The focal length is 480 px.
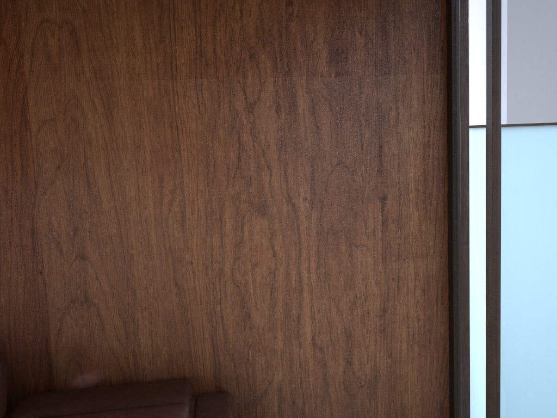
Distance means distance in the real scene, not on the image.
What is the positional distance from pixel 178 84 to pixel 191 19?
253 mm

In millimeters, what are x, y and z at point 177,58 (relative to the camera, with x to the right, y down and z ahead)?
(-426, -597, 1880)

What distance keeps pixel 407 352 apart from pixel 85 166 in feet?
5.11

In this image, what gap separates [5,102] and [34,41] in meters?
0.25

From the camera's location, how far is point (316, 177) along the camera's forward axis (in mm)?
1997

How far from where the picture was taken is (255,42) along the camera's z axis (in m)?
1.91

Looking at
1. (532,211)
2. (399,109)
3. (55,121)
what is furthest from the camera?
(399,109)

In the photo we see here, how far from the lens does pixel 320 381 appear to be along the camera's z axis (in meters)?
2.09

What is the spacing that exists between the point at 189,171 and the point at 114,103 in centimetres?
38

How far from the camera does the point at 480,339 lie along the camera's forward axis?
6.28ft

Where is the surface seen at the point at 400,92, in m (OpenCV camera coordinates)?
(0.47, -0.50, 2.01)

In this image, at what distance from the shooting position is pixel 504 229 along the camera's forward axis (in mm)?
1703

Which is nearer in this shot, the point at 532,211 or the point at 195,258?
the point at 532,211

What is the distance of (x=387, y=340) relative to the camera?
211 cm

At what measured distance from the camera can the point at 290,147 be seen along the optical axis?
77.6 inches

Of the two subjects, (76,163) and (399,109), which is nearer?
(76,163)

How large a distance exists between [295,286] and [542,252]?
3.09ft

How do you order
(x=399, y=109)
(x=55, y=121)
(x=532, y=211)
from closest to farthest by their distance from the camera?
(x=532, y=211) → (x=55, y=121) → (x=399, y=109)

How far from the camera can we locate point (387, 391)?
213 cm

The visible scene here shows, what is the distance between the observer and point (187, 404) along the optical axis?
181cm

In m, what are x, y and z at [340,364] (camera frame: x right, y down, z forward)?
(0.23, 0.66, 2.09)

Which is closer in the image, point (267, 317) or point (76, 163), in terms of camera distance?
point (76, 163)

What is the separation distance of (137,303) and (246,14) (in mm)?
1232
